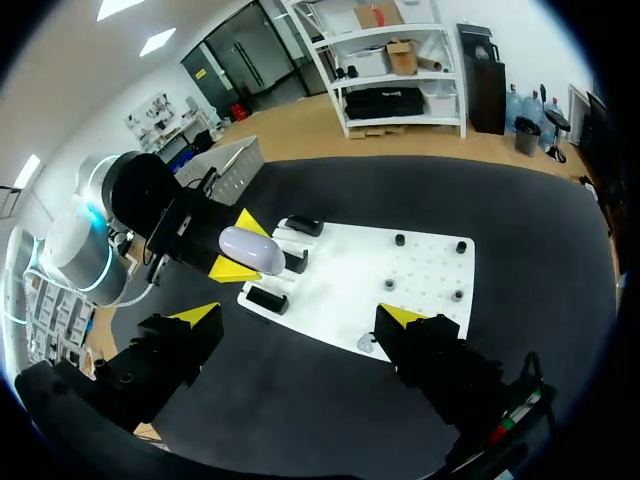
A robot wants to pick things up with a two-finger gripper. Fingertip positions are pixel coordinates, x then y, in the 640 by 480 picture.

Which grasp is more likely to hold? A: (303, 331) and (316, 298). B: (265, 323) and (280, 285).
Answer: B

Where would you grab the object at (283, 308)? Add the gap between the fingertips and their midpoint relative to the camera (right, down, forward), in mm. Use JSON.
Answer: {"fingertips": [[266, 319], [280, 290]], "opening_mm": 42, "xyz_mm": [-43, 90, 258]}

